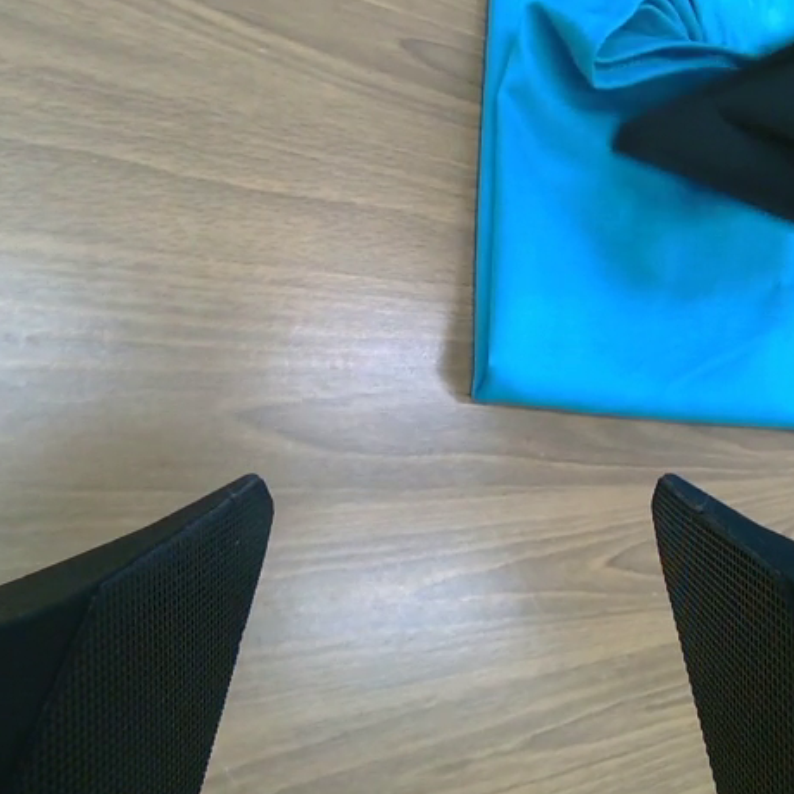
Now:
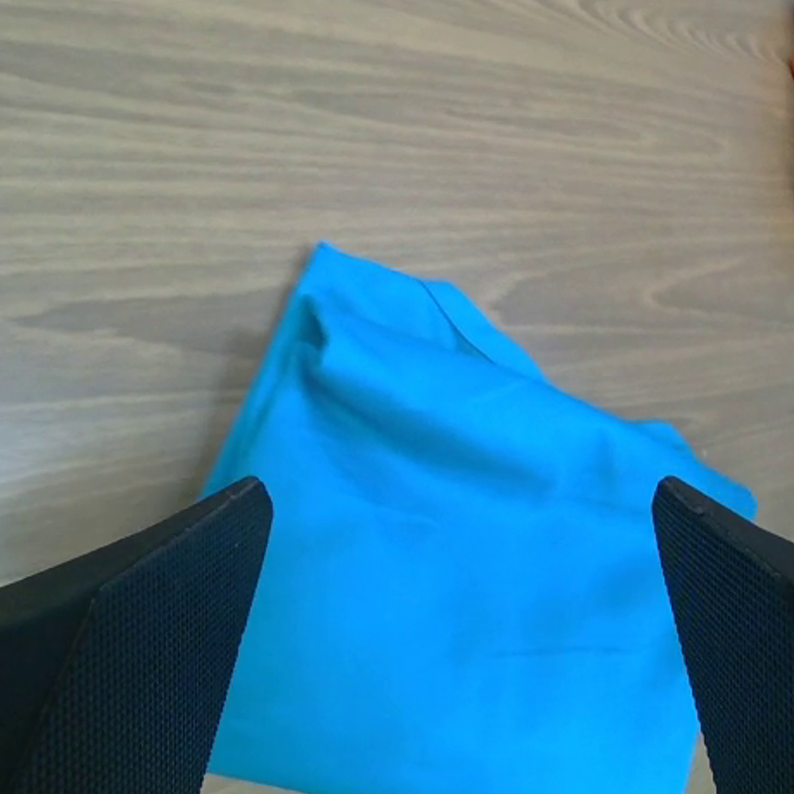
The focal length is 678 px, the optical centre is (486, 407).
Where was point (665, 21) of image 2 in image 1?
out of view
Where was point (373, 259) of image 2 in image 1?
out of view
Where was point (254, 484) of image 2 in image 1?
on the gripper
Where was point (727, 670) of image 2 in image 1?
on the gripper
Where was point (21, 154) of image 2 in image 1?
out of view
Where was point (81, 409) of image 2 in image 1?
out of view
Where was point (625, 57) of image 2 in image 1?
out of view
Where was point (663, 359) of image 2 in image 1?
hidden
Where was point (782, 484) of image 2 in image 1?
out of view
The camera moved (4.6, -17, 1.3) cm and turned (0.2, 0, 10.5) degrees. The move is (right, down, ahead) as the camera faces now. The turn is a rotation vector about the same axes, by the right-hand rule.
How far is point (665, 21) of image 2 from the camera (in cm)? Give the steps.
Same point in image 1: out of view, so can't triangulate
Depth by eye ≈ 41.4 cm
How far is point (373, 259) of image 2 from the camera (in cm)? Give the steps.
Same point in image 1: out of view, so can't triangulate
Depth by eye ≈ 29.6 cm
